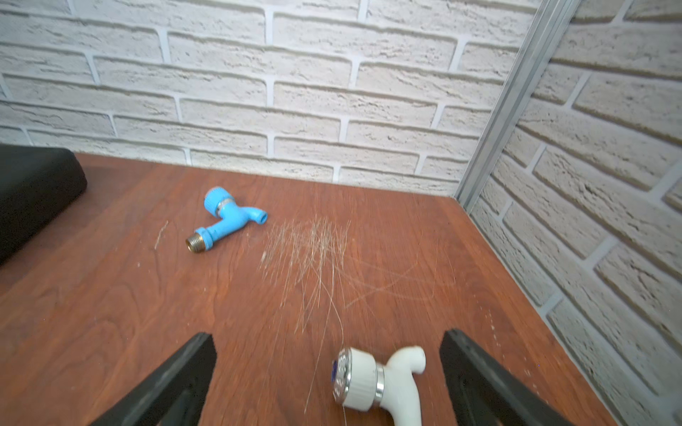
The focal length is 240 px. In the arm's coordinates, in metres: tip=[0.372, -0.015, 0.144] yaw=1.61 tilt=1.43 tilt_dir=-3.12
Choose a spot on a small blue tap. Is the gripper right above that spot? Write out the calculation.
Small blue tap: pixel (221, 206)
Going straight down, the gripper lands: below the picture
Gap right in the picture ≈ -0.142 m
Gap up in the picture ≈ 0.223 m
Picture right, in the arm's axes = (cos(yaw), sin(yaw)) = (cos(1.61), sin(1.61)) = (-0.039, 0.999)
Picture up, in the arm's axes = (-sin(yaw), cos(yaw)) = (-0.999, -0.039)
Move = gap right × picture right + gap up × picture up = -0.142 × (-0.039, 0.999) + 0.223 × (-0.999, -0.039) = (-0.217, -0.151) m
New position = tip + move = (0.372, -0.015) + (-0.217, -0.151) = (0.155, -0.166) m
Distance to move = √((-0.217)² + (-0.151)²) = 0.264 m
Lined up (within 0.02 m)? 0.264 ≥ 0.02, so no
